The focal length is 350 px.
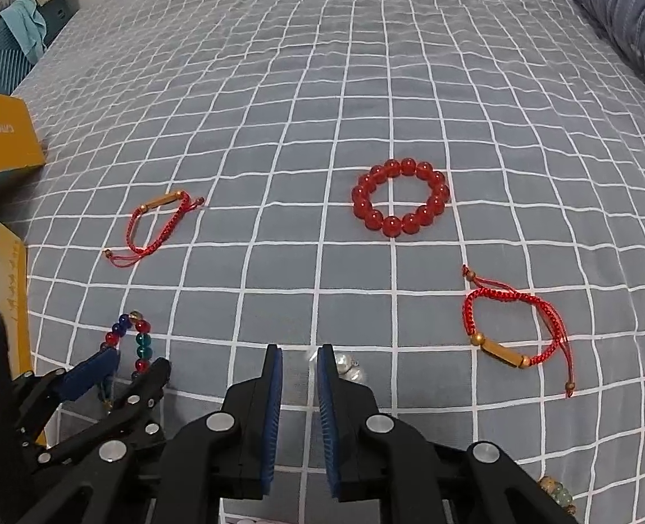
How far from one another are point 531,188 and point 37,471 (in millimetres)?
360

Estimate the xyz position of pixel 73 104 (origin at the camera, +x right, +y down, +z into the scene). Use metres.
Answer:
(-0.436, -0.288, 0.450)

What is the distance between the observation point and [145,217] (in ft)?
0.90

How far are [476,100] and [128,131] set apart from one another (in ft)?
1.31

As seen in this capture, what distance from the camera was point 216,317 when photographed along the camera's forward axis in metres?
0.22

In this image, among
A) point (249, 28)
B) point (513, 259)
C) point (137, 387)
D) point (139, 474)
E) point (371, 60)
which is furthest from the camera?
point (249, 28)

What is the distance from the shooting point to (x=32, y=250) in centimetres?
27.5

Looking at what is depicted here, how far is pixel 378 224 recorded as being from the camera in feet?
0.78

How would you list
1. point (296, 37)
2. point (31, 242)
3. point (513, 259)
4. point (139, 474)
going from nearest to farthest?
1. point (139, 474)
2. point (513, 259)
3. point (31, 242)
4. point (296, 37)

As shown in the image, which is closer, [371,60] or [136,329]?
[136,329]

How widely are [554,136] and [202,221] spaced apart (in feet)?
1.13

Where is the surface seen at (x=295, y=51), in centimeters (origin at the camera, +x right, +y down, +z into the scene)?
(-3.2, -28.0, 39.7)

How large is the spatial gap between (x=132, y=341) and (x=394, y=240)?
0.650ft

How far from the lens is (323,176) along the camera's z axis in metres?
0.27

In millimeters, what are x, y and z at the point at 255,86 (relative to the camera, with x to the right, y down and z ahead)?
(-75, -205, 361)

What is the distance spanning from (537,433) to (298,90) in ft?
1.23

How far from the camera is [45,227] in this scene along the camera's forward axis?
288 millimetres

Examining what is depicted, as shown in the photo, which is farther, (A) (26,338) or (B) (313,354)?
(A) (26,338)

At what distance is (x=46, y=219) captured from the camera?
0.29 meters

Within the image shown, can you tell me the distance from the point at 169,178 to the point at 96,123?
23.1cm

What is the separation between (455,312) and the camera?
203 mm

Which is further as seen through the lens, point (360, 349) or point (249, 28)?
point (249, 28)

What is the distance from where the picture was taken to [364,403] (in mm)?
85
